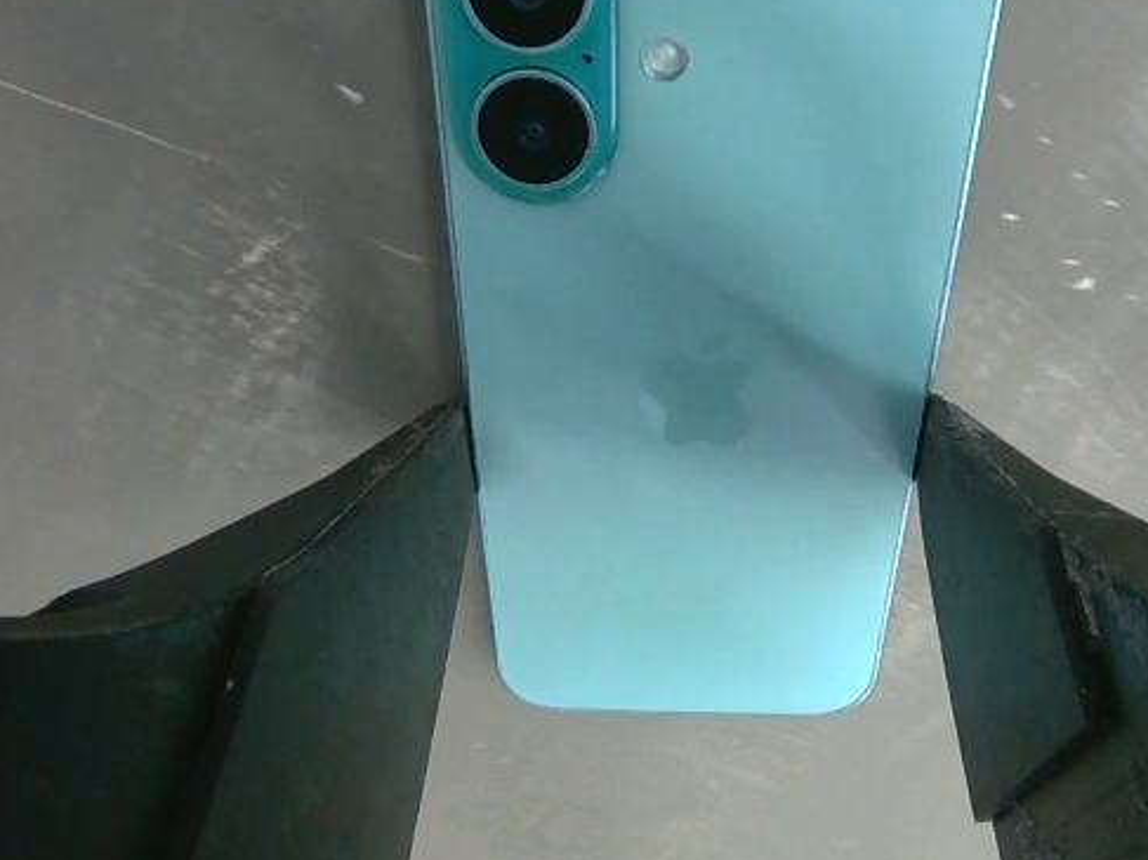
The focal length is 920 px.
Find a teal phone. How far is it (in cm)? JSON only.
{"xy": [710, 74], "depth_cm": 12.0}
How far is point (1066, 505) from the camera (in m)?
0.100
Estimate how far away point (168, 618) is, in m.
0.065
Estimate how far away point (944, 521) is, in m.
0.130
